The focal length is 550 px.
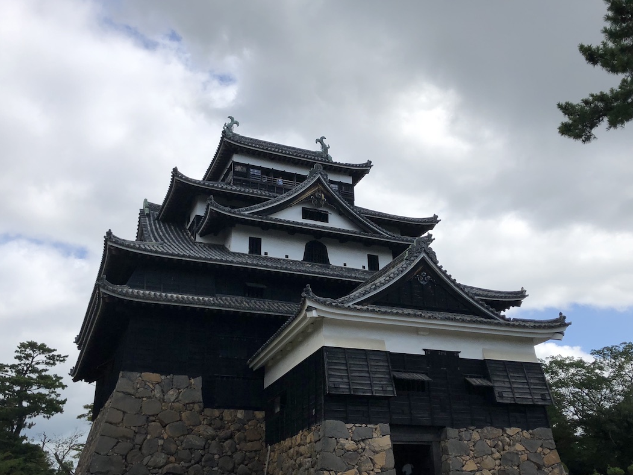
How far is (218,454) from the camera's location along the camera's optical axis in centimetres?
1826

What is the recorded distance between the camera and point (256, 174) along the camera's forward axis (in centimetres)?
2945

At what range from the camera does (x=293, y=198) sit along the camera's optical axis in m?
24.9

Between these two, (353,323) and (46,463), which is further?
(46,463)

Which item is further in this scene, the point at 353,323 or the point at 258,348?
the point at 258,348

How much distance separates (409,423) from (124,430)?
8.96m

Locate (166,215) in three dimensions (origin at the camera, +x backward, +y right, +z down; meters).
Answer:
(-27.07, -7.41, -1.08)

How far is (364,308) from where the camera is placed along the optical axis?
1542 cm

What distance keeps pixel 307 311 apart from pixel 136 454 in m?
7.64

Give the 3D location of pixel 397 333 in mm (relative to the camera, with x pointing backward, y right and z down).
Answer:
(-16336, 2404, 2867)

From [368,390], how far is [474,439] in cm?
376

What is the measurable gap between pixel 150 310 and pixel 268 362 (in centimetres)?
449

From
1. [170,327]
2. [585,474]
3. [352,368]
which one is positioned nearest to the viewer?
[352,368]

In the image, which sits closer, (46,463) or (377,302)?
(377,302)

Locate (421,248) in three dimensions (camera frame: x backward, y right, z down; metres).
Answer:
(-17.95, 3.42, 0.37)

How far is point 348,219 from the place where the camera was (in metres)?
26.0

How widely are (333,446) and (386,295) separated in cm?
484

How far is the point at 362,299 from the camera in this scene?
52.9 ft

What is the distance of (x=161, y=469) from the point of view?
681 inches

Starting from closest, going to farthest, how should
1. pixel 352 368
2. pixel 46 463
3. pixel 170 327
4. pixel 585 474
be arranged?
1. pixel 352 368
2. pixel 170 327
3. pixel 585 474
4. pixel 46 463

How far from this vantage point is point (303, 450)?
15400 millimetres

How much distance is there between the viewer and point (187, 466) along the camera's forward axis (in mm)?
17699

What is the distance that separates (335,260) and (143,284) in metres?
8.83
